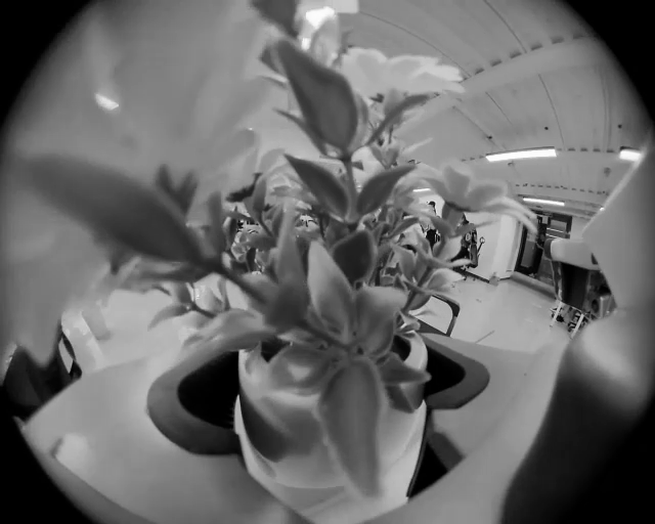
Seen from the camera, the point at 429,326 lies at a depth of 83 cm.
